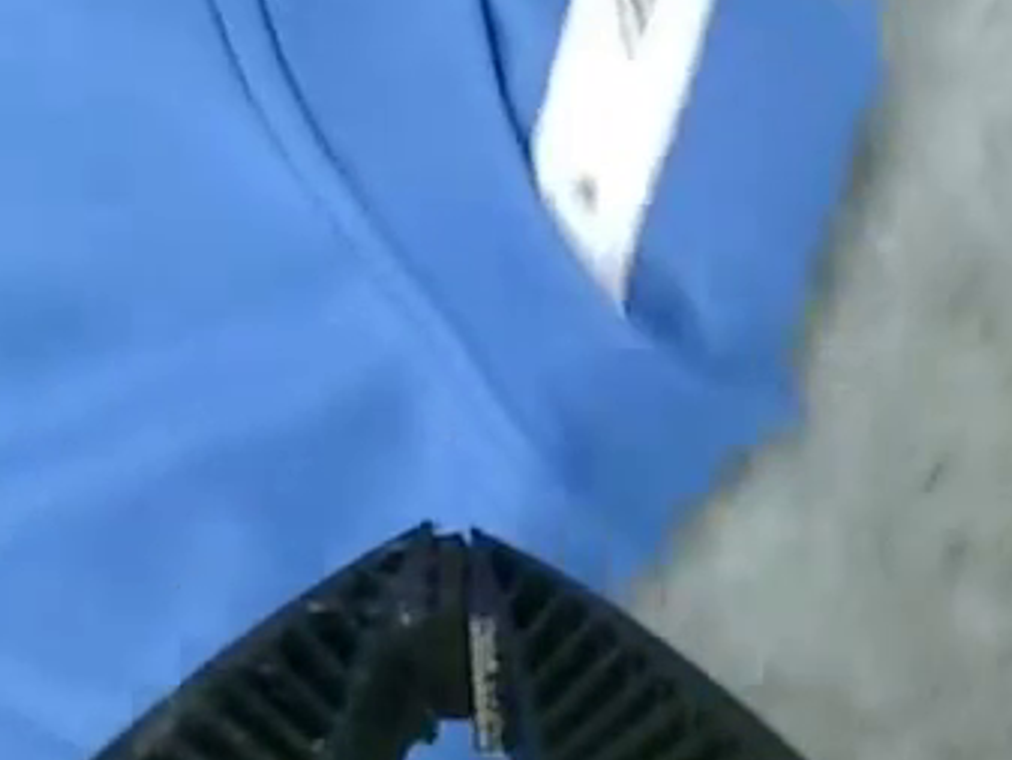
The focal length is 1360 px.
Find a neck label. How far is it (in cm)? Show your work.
Position in the image: (623, 58)
Edges: (550, 71), (683, 107)
Size in the image = sqrt((683 - 550)^2 + (107 - 71)^2) = 138 px
True size: about 1.4 cm
Depth = focal length * true size / size in the image = 1360 * 1.4 / 138 = 13.8 cm
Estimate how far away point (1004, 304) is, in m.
0.147
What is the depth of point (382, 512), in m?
0.156
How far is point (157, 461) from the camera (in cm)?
15.5
